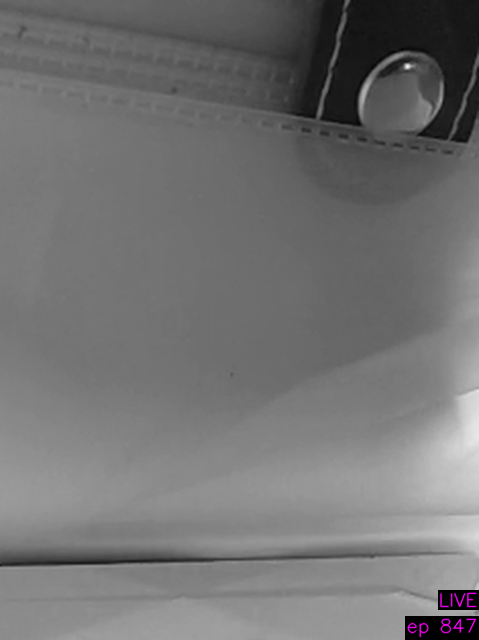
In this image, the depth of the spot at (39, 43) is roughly 7.7 centimeters.
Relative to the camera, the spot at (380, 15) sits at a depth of 7.8 centimeters.
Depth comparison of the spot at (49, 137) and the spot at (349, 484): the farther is the spot at (349, 484).
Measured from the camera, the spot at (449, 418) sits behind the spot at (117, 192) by 2.6 centimeters.
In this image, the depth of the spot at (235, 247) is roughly 9.0 centimeters.
